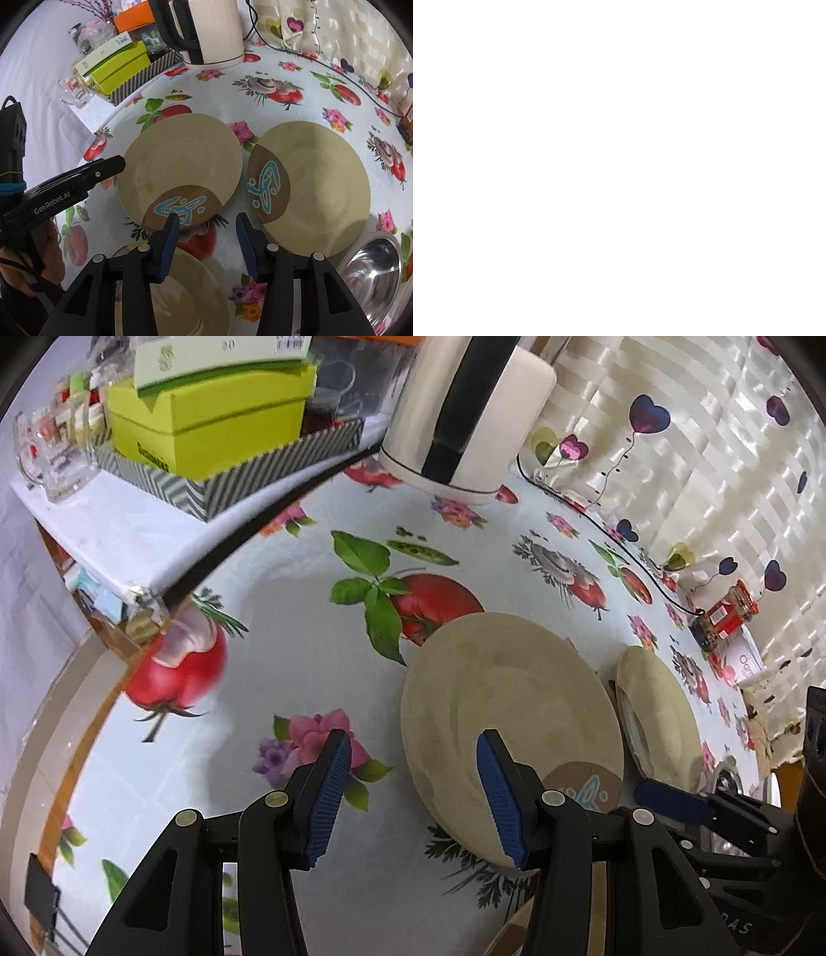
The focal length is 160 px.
Estimate, in the real 3D scene, the distance from pixel [69, 164] to the striped tray seen at [134, 80]. Answer: 90.5cm
Estimate, in the real 3D scene, the distance from pixel [290, 158] to pixel [118, 208]. Answer: 21.3cm
Estimate, in the real 3D scene, the distance from pixel [177, 132] to pixel [107, 255]. Answer: 18.4cm
Estimate, in the real 3D scene, the distance from pixel [142, 74] to pixel [191, 296]. Answer: 42.0cm
Work out how far the striped tray seen at [134, 80] is from the camera's viewpoint. Answer: 29.5cm
the camera and pixel [118, 208] less than 40cm apart? Answer: yes
